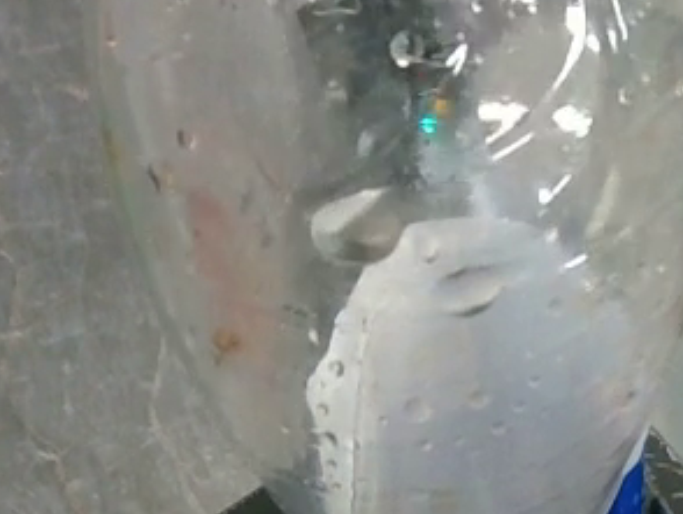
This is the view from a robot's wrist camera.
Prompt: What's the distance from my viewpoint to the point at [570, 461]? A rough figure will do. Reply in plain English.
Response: I'd estimate 3 inches.

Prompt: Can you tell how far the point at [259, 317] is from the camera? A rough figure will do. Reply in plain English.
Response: I'd say 3 inches.

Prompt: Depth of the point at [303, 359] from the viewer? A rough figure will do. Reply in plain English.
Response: The camera is 3 inches from the point at [303, 359].

